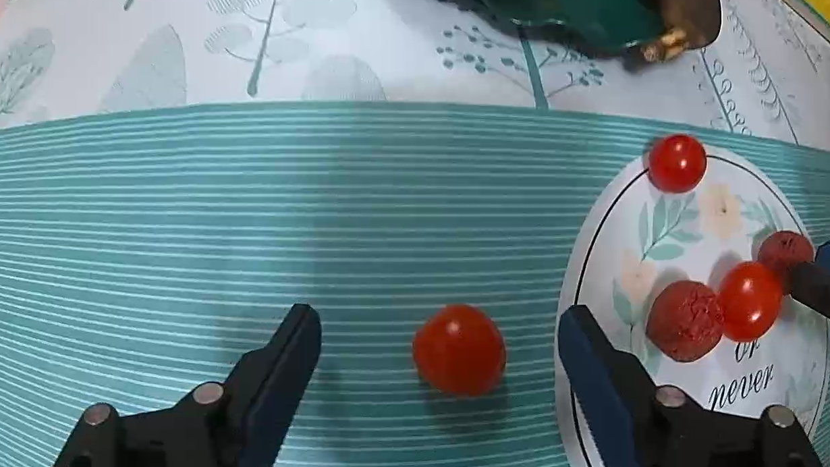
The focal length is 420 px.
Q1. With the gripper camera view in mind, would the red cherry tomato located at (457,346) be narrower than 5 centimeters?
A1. yep

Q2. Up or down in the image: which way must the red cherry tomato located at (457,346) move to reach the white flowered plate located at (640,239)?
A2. up

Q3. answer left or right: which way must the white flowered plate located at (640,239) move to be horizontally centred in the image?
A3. left

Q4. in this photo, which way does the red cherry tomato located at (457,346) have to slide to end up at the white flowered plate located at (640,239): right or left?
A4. right

